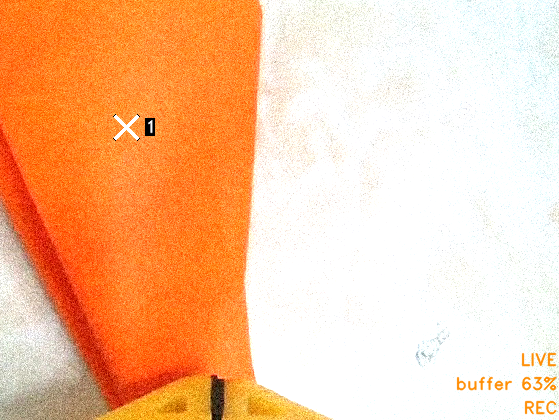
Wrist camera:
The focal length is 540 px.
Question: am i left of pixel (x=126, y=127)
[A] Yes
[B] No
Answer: B

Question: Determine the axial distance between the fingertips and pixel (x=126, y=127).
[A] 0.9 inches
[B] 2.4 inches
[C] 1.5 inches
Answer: A

